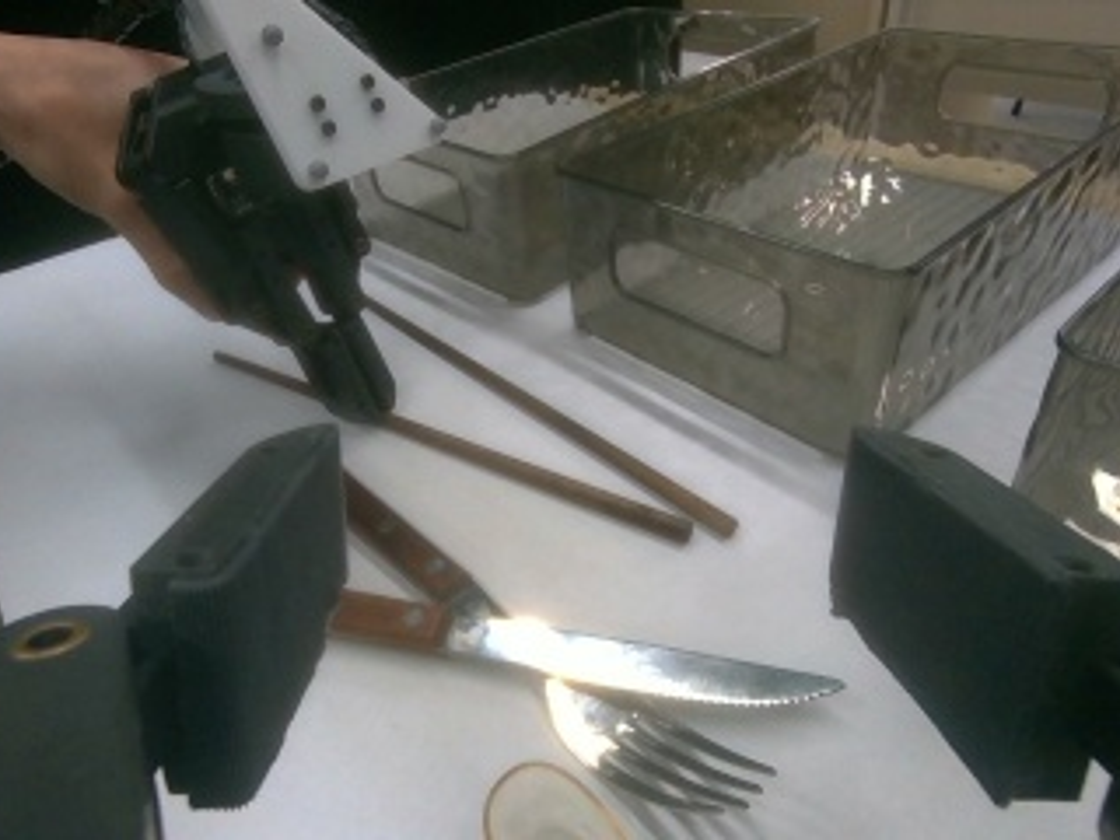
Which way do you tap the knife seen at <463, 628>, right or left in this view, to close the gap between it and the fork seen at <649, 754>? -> right
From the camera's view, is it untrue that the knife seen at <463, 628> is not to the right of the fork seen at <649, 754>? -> no
